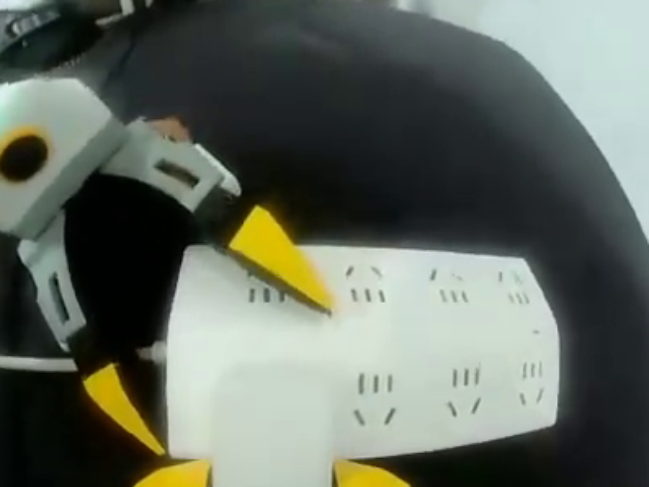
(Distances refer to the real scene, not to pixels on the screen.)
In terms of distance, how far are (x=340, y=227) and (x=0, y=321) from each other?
0.227m

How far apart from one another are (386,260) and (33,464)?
22.4 centimetres

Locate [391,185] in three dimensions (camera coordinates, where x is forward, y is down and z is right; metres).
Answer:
(0.237, -0.041, 0.047)

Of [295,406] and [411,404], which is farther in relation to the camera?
[411,404]

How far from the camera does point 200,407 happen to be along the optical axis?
120 mm

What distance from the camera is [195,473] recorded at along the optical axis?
8.1cm

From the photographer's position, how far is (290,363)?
0.133 metres

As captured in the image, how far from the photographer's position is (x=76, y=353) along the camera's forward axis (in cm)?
11.7

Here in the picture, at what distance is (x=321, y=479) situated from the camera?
8.0cm

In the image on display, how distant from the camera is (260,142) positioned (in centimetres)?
24.0

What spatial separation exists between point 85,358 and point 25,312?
83 millimetres

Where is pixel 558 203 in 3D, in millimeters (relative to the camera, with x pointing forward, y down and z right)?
(276, -49, 224)

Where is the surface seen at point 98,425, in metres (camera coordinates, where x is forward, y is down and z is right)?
(0.128, 0.089, -0.112)

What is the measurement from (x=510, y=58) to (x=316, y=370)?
601 millimetres

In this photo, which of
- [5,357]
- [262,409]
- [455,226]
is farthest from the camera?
[455,226]

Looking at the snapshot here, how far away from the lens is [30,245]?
0.413 feet

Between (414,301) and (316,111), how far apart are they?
180 mm

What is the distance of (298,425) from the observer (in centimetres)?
8.8

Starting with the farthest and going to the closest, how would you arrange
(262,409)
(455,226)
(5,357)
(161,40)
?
(161,40), (455,226), (5,357), (262,409)

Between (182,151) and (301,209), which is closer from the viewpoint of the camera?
(182,151)

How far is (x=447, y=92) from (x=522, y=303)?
9.91 inches

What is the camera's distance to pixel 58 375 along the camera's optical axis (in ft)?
0.446

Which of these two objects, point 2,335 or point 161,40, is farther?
point 161,40
